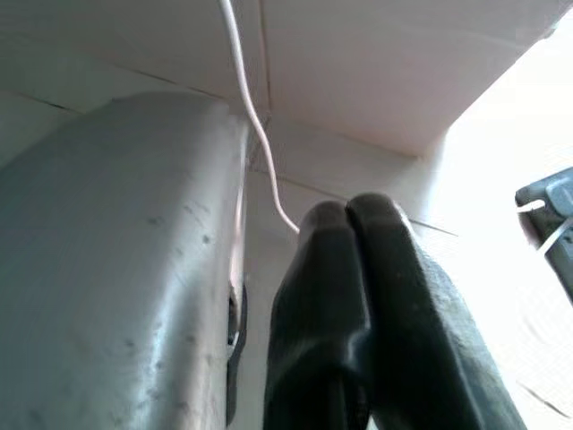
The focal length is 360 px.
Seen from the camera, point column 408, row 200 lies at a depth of 49.8 centimetres.
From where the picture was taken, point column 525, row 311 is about 46.8 centimetres away.
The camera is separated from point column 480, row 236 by 49.2 centimetres.
